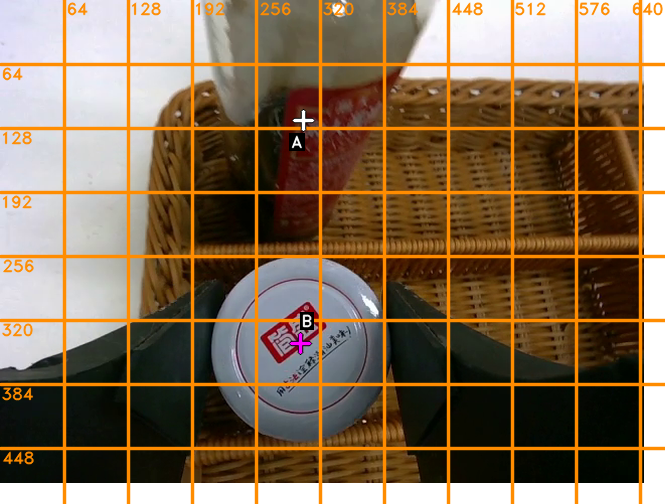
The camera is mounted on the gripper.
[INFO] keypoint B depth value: 12.4 cm
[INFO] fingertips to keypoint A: 6.3 cm
